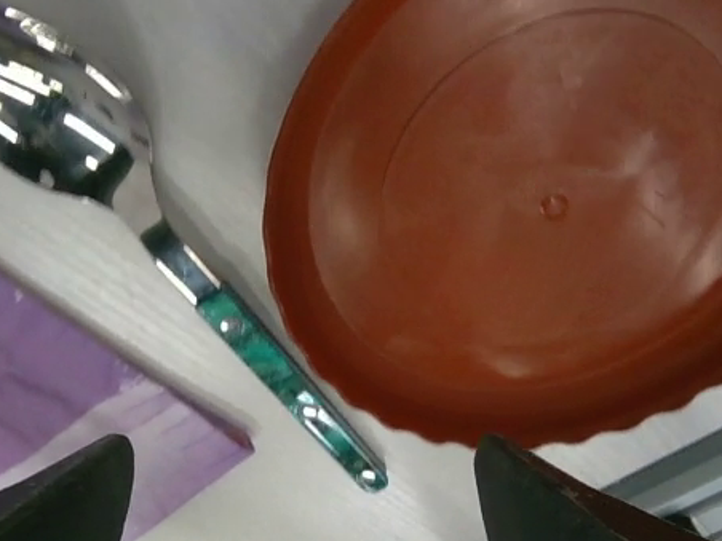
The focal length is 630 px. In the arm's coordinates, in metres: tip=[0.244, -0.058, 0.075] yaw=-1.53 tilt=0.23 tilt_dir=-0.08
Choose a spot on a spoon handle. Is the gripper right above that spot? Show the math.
Spoon handle: at (219, 305)
Spot straight below the gripper: (299, 323)
Offset right in the image: about -0.025 m
Offset up in the image: about 0.002 m
Image right, in the arm's axes = (cos(yaw), sin(yaw)) = (cos(-1.53), sin(-1.53)) = (0.041, -0.999)
Image up, in the arm's axes = (-sin(yaw), cos(yaw)) = (0.999, 0.041)
Move = offset right * image right + offset up * image up = -0.025 * (0.041, -0.999) + 0.002 * (0.999, 0.041) = (0.001, 0.025) m
Goal = tip + move = (0.244, -0.058) + (0.001, 0.025) = (0.245, -0.033) m
Distance to move = sqrt(0.001^2 + 0.025^2) = 0.025 m
Lined up (within 0.02 m)? 0.025 >= 0.02, so no
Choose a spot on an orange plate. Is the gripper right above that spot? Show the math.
Orange plate: at (547, 211)
Spot straight below the gripper: (299, 323)
Offset right in the image: about 0.074 m
Offset up in the image: about 0.030 m
Image right, in the arm's axes = (cos(yaw), sin(yaw)) = (cos(-1.53), sin(-1.53)) = (0.041, -0.999)
Image up, in the arm's axes = (-sin(yaw), cos(yaw)) = (0.999, 0.041)
Move = offset right * image right + offset up * image up = 0.074 * (0.041, -0.999) + 0.030 * (0.999, 0.041) = (0.033, -0.073) m
Goal = tip + move = (0.244, -0.058) + (0.033, -0.073) = (0.277, -0.131) m
Distance to move = sqrt(0.033^2 + (-0.073)^2) = 0.080 m
Lined up (within 0.02 m)? 0.080 >= 0.02, so no
